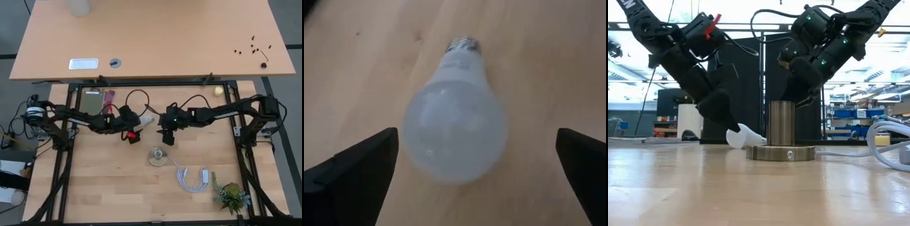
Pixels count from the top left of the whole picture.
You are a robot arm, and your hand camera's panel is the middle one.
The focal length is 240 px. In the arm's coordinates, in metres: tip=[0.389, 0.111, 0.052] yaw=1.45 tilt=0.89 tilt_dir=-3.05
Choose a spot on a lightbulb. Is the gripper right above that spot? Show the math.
Lightbulb: at (453, 128)
Going straight down, the gripper lands at: (490, 163)
Gap right in the image: about -0.012 m
Gap up in the image: about 0.008 m
Image right, in the arm's axes = (cos(yaw), sin(yaw)) = (cos(1.45), sin(1.45)) = (0.121, 0.993)
Image up, in the arm's axes = (-sin(yaw), cos(yaw)) = (-0.993, 0.121)
Move = gap right * image right + gap up * image up = -0.012 * (0.121, 0.993) + 0.008 * (-0.993, 0.121) = (-0.009, -0.011) m
Goal = tip + move = (0.389, 0.111) + (-0.009, -0.011) = (0.380, 0.100) m
Length of the move = sqrt((-0.009)^2 + (-0.011)^2) = 0.014 m
Lined up (within 0.02 m)? 0.014 < 0.02, so yes
